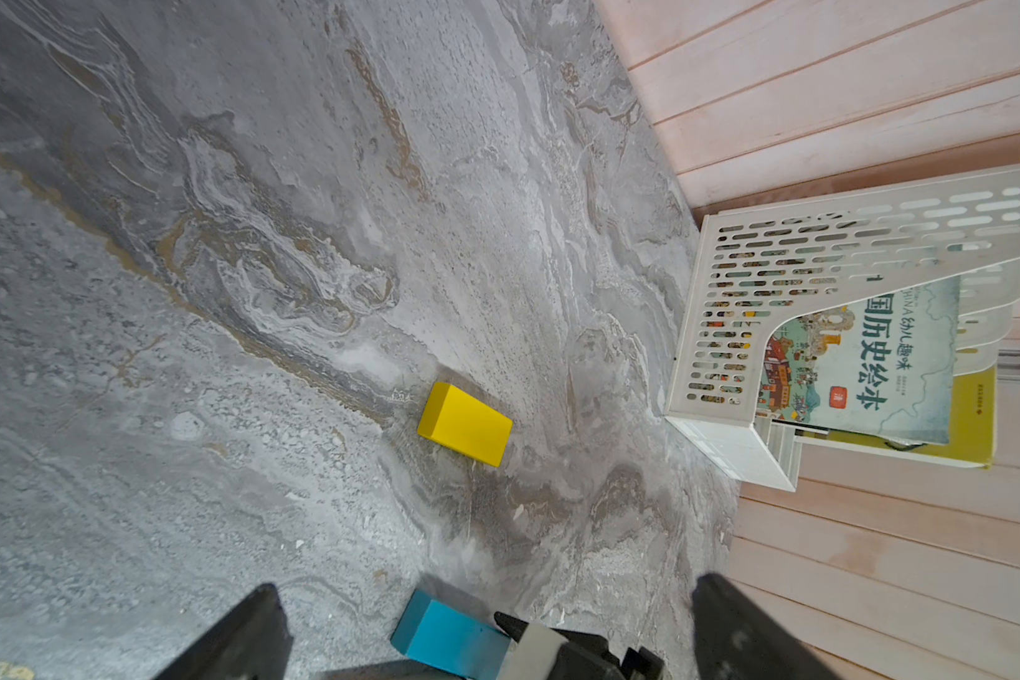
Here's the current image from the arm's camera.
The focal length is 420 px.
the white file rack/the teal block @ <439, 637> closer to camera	the teal block
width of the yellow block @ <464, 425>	3.0 cm
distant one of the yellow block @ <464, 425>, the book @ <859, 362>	the book
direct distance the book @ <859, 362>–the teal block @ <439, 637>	47.5 cm
